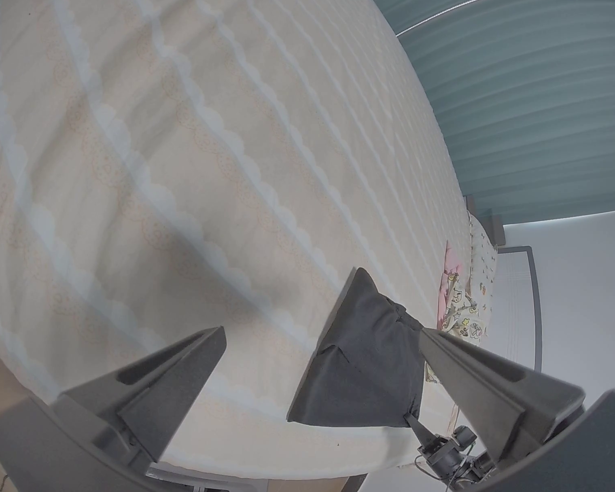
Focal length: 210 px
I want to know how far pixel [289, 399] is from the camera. 185 millimeters
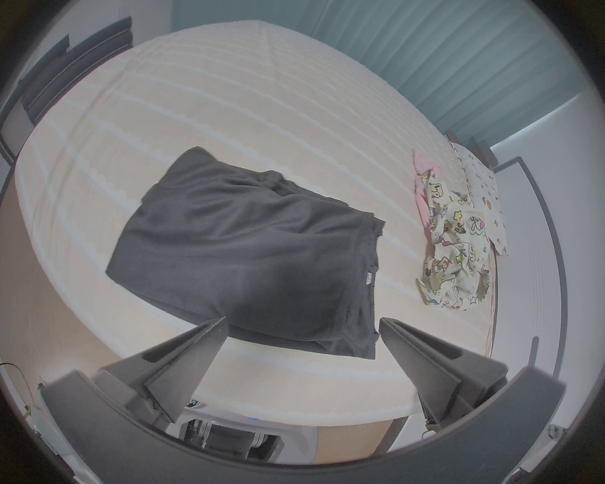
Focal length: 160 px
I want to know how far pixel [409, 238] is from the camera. 297 millimeters
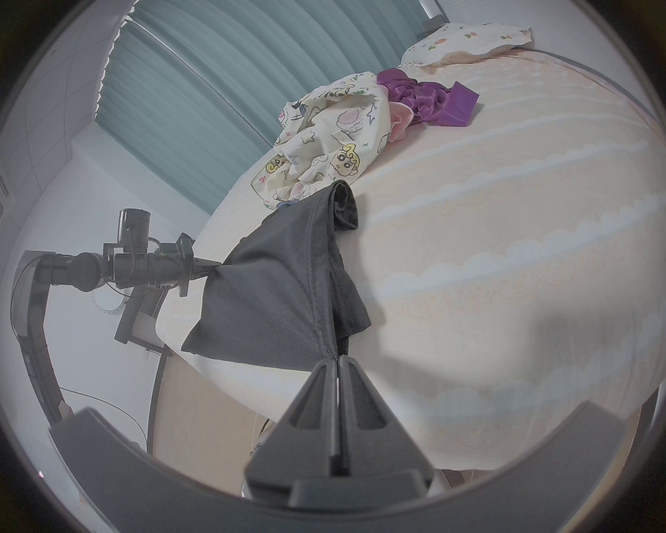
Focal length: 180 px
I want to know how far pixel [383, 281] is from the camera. 131 millimeters
